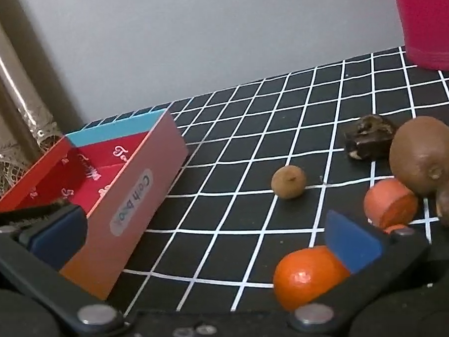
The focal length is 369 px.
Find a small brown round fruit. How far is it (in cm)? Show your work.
Pixel: (288, 180)
Endpoints: (272, 191), (305, 174)
Size in pixels = sqrt((305 - 272)^2 + (191 - 174)^2) = 37 px
True size ≈ 2.8 cm
Distance = focal length * true size / size in pixels = 369 * 2.8 / 37 = 27.9 cm
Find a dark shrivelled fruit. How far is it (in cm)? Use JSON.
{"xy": [369, 135], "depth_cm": 26.5}
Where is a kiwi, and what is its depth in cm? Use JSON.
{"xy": [424, 155], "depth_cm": 19.8}
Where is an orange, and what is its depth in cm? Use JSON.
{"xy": [307, 276], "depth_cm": 16.7}
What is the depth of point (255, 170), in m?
0.34
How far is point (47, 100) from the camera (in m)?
0.79
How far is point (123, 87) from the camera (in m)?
0.68
